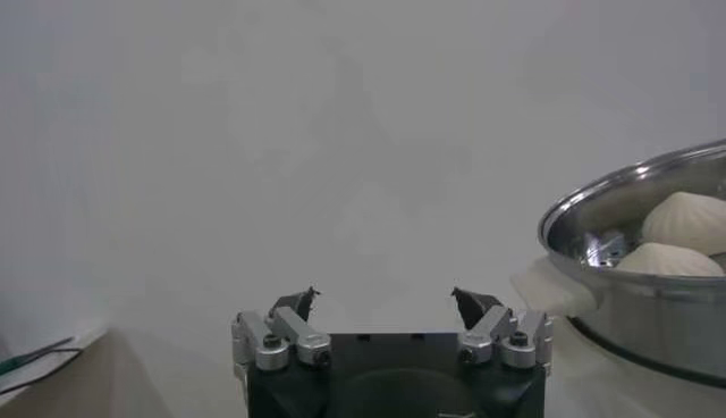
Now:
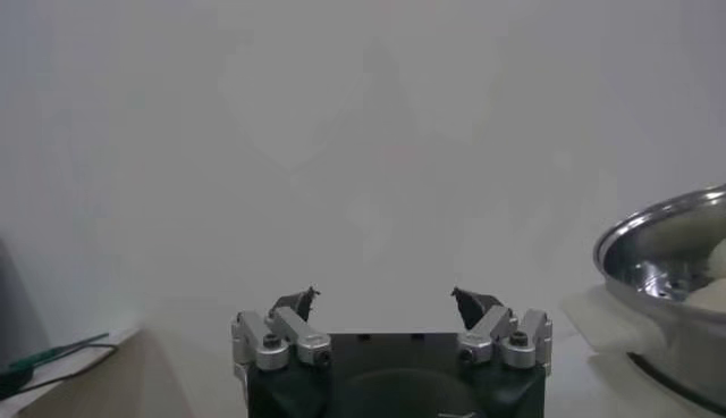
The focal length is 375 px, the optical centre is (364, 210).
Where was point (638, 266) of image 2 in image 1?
[579, 238]
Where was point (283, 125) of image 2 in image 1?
[242, 118]
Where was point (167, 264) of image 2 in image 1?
[132, 263]
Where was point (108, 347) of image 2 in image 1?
[74, 351]
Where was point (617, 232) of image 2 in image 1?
[560, 208]
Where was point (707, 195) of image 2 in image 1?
[637, 170]
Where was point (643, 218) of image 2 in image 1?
[583, 194]
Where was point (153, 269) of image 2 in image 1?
[118, 269]
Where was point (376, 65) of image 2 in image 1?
[332, 55]
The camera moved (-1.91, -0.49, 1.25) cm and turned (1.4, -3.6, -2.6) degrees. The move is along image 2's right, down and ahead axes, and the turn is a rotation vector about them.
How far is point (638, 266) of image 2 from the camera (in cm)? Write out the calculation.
Match in image 1: (579, 238)
Lens distortion: small
Without the rotation = (579, 238) rotated by (-1.4, 3.6, 2.6) degrees = (610, 259)
Disparity in x = 610 − 638 = -28 px
Pixels from centre = 610 − 364 = 246 px
Depth = (focal length × move right − pixels from centre × move ahead) ÷ disparity = (375 × (-1.91) − 246 × 1.25) ÷ (-28) = (-716.25 − 307.5) ÷ (-28) = -1023.75 ÷ (-28) = 36.6 cm
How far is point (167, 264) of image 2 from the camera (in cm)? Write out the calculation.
Match in image 1: (132, 263)
Lens distortion: small
Without the rotation = (132, 263) rotated by (-1.4, 3.6, 2.6) degrees = (160, 261)
Disparity in x = 160 − 167 = -7 px, too small to triangulate
Depth ≈ 62.8 cm
